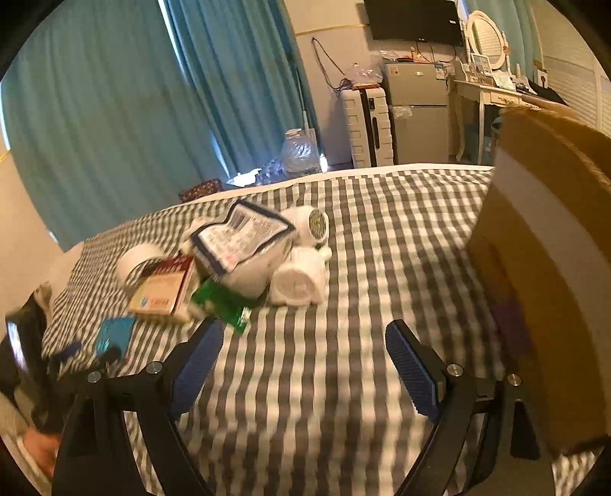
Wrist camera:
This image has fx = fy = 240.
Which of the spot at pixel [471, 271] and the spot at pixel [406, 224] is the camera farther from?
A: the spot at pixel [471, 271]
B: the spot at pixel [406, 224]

B: the spot at pixel [406, 224]

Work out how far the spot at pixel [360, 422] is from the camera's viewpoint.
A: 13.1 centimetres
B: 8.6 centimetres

A: 13.1 centimetres

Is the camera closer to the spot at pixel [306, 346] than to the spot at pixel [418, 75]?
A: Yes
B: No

A: Yes

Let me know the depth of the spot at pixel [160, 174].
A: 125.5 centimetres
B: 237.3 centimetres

A: 125.5 centimetres

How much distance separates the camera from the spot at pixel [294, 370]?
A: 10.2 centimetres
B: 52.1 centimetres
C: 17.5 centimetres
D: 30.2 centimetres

C: 17.5 centimetres

